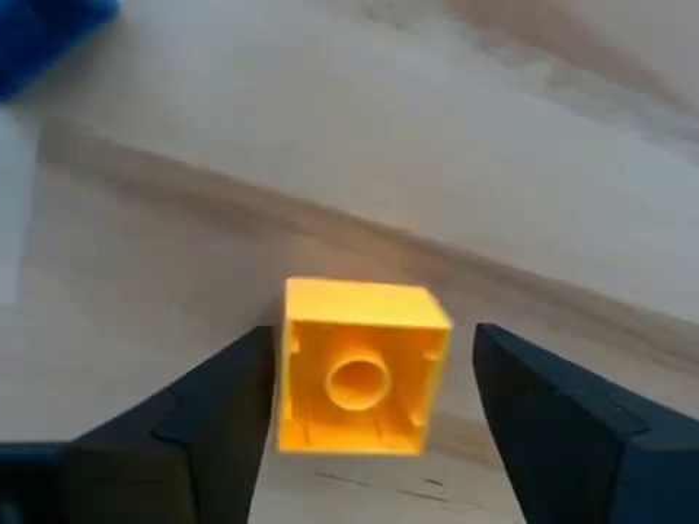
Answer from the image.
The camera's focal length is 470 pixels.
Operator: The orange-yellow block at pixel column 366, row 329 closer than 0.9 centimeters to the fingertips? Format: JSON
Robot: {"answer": false}
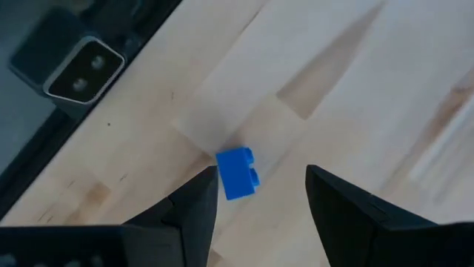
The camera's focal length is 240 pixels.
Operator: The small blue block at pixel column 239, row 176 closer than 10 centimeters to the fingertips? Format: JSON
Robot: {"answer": true}
